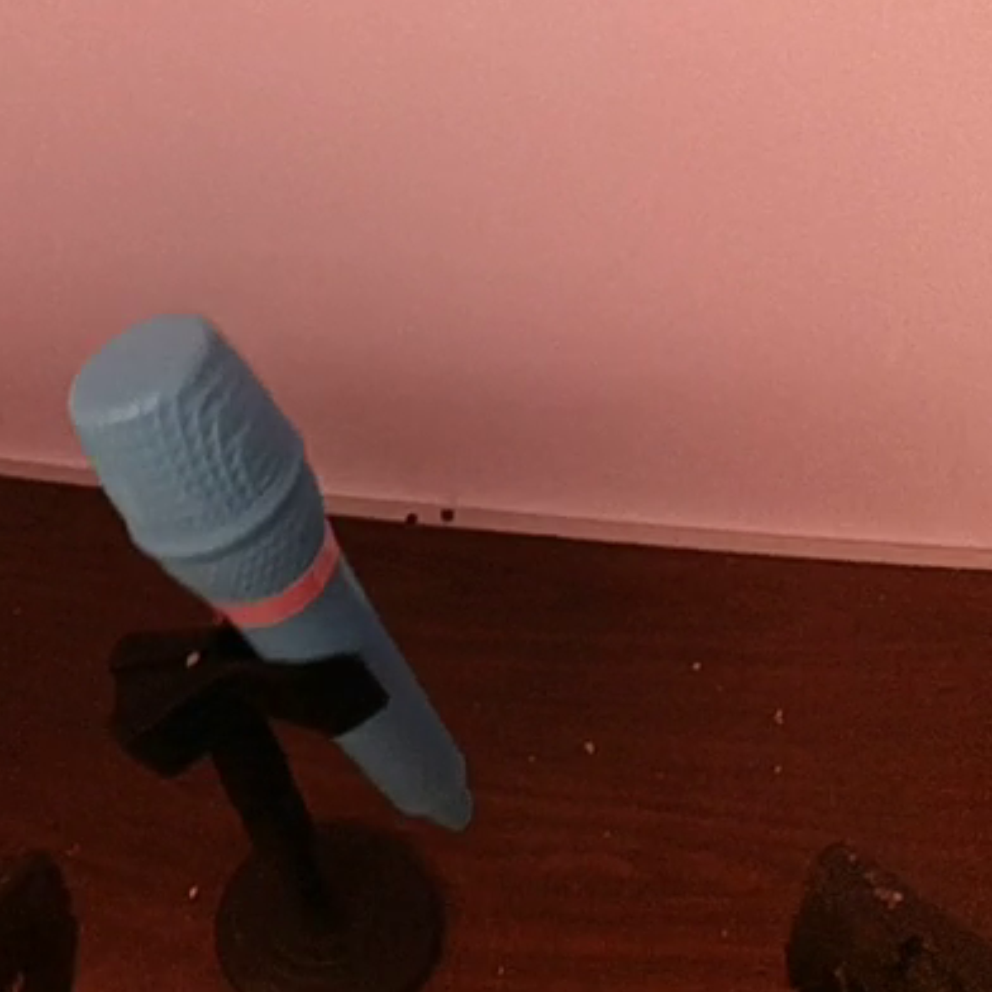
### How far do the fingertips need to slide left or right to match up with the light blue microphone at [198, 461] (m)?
Probably 0.045 meters left.

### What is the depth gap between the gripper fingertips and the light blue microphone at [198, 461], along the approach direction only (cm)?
About 8.9 centimeters, forward only.

